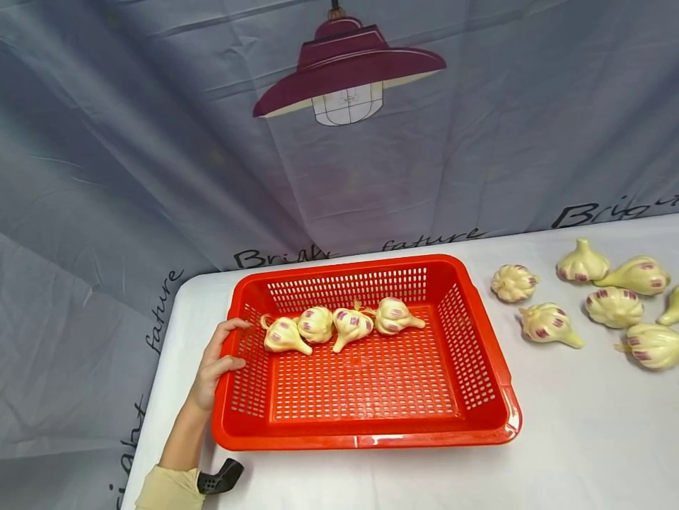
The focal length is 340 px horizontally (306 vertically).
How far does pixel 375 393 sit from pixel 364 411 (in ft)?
0.104

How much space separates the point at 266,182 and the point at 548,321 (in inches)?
17.21

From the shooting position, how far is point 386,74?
353 millimetres

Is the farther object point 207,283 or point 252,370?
point 207,283

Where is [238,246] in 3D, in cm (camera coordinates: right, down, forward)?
(-18.8, -1.7, 61.1)

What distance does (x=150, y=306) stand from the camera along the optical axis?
591mm

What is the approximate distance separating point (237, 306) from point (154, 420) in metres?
0.248

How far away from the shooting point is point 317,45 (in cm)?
31.4

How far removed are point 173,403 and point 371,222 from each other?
1.517 feet

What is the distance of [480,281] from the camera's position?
1.954 ft

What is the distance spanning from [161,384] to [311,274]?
33.4 centimetres

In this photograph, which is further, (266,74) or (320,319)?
(320,319)

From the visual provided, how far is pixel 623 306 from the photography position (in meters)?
0.489

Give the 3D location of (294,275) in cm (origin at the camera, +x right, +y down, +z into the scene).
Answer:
(-7.3, 3.7, 53.5)

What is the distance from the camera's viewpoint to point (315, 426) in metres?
0.393

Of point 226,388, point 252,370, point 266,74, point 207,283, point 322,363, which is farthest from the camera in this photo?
point 207,283

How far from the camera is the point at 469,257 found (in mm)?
626

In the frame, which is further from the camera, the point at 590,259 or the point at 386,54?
the point at 590,259

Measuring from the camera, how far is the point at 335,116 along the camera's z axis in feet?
1.253

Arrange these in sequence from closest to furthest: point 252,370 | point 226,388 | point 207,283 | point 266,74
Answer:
point 266,74 < point 226,388 < point 252,370 < point 207,283

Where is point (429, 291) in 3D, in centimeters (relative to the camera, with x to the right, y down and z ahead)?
(14.3, 6.5, 55.1)

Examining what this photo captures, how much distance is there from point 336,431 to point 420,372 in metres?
0.173

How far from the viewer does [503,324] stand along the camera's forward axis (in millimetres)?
542
